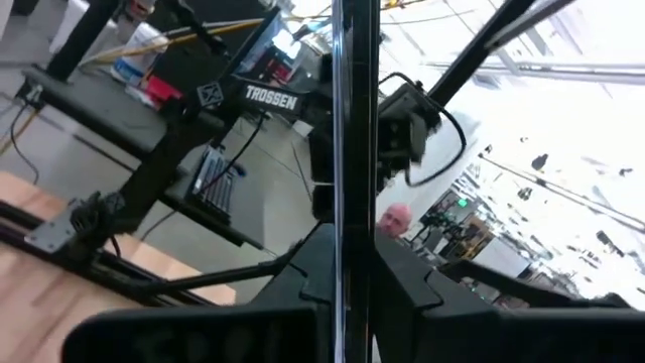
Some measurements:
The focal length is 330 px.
Say the depth of the point at column 127, row 299. around 63.9 cm
Say the depth of the point at column 120, row 52. around 106.4 cm
Determine the distance from the point at column 298, row 108 to the point at column 196, row 173. around 72.1 cm
Say how far the point at column 199, row 168 is from the point at column 127, row 299. around 55.8 cm
How far away does the point at column 199, row 168 sit from the point where this was shot? around 111.9 cm
